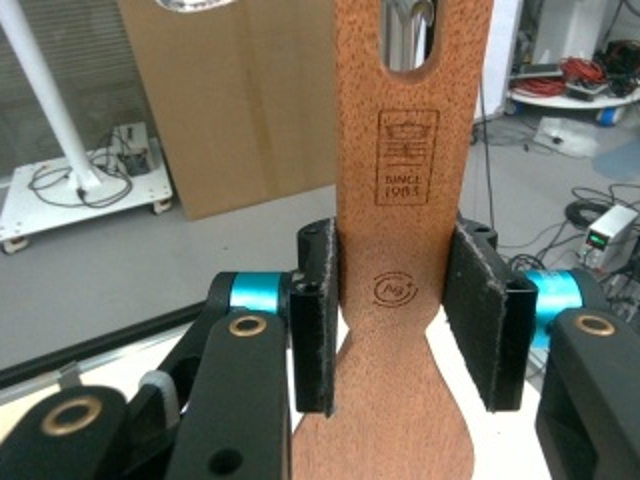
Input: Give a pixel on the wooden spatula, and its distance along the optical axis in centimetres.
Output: column 401, row 229, 9.2 cm
